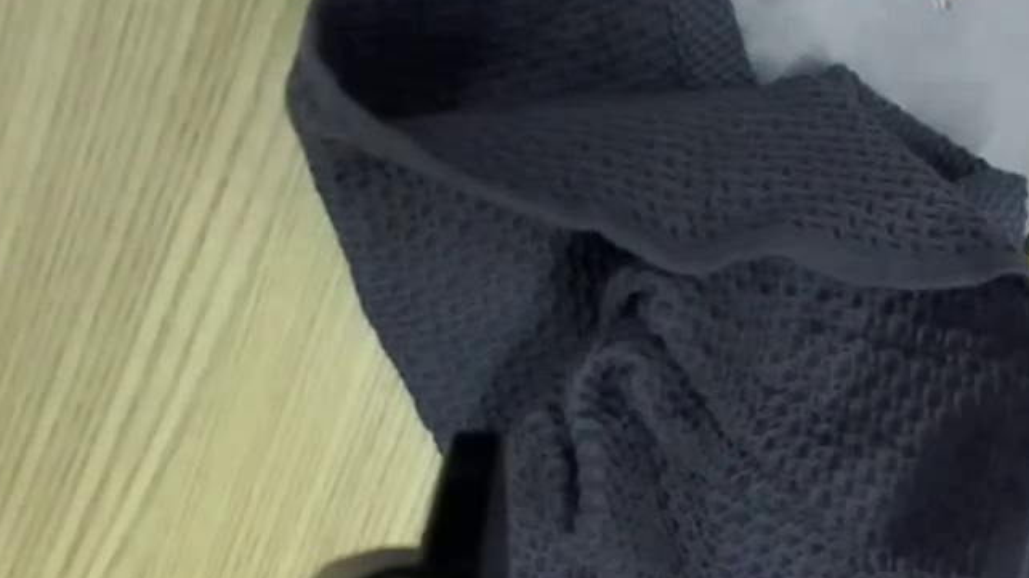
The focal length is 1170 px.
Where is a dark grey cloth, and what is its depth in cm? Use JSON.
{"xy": [699, 284], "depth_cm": 23.9}
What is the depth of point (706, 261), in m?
0.222
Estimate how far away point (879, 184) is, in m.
0.239
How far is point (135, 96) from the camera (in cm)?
26.6
